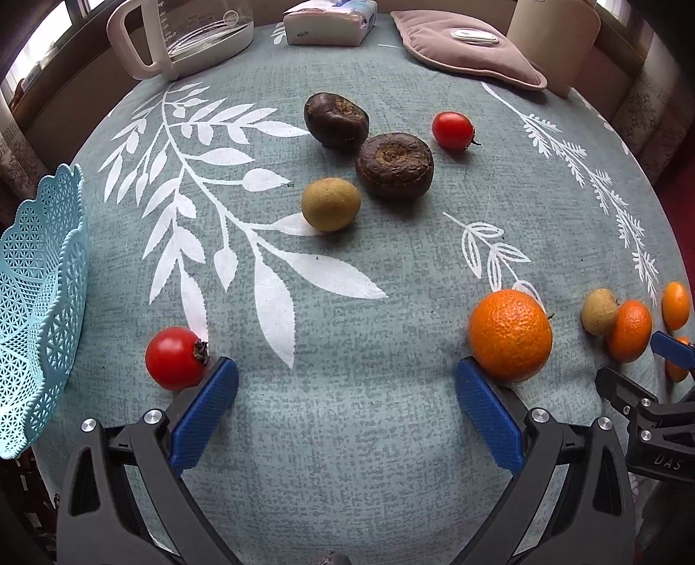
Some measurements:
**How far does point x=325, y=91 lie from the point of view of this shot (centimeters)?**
17.3 cm

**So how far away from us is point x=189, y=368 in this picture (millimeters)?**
93 mm

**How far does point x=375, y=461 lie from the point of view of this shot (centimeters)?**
9.2 cm

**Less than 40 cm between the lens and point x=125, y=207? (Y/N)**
Y

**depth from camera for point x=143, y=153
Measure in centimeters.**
15.9 cm

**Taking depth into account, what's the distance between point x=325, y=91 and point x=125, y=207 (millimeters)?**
179 mm

